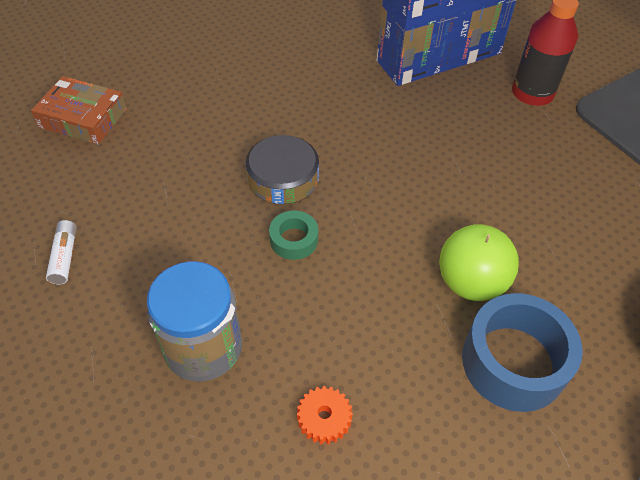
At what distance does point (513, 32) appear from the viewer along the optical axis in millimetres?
947

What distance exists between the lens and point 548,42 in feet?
2.554

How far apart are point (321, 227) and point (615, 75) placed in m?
0.490

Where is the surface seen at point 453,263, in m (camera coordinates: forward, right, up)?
(0.634, 0.132, -0.023)

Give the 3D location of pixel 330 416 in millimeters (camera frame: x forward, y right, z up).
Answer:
(583, 10, -160)

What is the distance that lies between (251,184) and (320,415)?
281 mm

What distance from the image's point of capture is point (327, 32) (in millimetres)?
941

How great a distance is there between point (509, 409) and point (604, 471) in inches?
3.70

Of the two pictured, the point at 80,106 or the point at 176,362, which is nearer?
the point at 176,362

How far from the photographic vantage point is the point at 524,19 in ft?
3.172

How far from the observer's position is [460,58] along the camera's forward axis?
886 millimetres

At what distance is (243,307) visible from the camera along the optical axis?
665mm

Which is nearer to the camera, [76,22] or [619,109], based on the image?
[619,109]

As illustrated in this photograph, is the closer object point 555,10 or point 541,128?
point 555,10

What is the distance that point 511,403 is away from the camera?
59.1 centimetres

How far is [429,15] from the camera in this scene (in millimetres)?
800

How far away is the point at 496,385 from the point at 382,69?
48.9 cm
